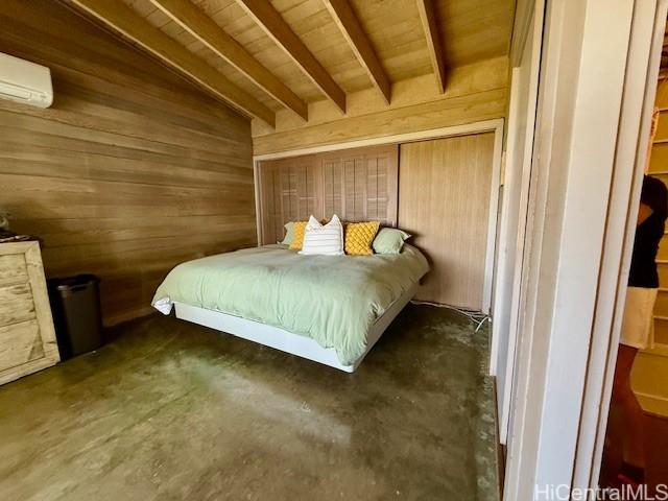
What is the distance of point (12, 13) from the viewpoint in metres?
1.92

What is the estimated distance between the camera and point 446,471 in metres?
1.15

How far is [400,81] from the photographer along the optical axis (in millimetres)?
2814

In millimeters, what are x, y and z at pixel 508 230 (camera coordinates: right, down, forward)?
(980, -114, 1489)

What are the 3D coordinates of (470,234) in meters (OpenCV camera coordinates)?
(1.44, -0.17, 2.80)

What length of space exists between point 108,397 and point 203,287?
0.84 m

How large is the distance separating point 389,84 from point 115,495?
361 cm

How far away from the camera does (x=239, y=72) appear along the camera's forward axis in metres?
2.88

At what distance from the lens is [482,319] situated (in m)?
2.67

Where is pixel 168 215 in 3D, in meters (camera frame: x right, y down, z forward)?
(-1.85, -0.39, 2.97)

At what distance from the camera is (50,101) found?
1998mm

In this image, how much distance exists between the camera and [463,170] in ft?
9.00

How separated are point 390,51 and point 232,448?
3.12m

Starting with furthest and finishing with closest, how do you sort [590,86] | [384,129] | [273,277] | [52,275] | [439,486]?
1. [384,129]
2. [52,275]
3. [273,277]
4. [439,486]
5. [590,86]

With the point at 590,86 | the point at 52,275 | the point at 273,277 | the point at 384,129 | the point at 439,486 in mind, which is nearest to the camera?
the point at 590,86

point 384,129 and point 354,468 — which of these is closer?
point 354,468

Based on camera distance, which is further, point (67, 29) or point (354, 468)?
point (67, 29)

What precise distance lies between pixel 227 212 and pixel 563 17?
11.9ft

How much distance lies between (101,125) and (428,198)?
3271 millimetres

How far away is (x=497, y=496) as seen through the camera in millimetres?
1045

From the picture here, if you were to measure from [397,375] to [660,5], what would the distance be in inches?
73.2

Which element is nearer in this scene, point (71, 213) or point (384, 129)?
point (71, 213)

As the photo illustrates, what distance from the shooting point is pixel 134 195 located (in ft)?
8.80
